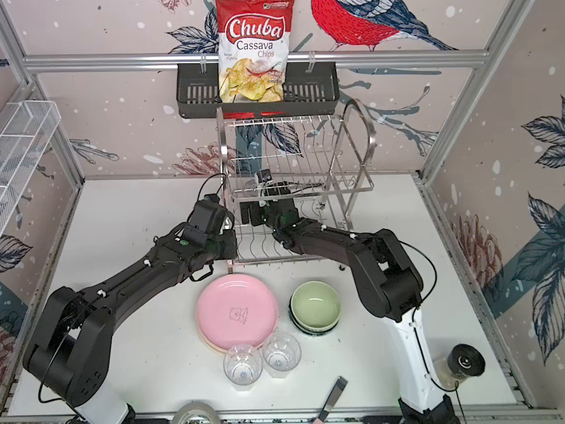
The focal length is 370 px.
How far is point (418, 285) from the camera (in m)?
0.61
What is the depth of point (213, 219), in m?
0.70
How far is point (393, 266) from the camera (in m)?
0.64
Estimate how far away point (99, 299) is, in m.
0.49
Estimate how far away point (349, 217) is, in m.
0.93
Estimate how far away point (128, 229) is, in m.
1.10
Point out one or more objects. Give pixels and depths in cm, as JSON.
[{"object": "green leaf patterned bowl", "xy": [313, 320], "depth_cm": 87.6}, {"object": "pink plate", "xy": [234, 309], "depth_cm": 90.8}]
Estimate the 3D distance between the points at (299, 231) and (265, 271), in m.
0.25
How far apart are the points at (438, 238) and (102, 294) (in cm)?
97.8
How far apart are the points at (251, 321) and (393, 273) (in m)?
0.39
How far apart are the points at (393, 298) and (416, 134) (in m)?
0.75
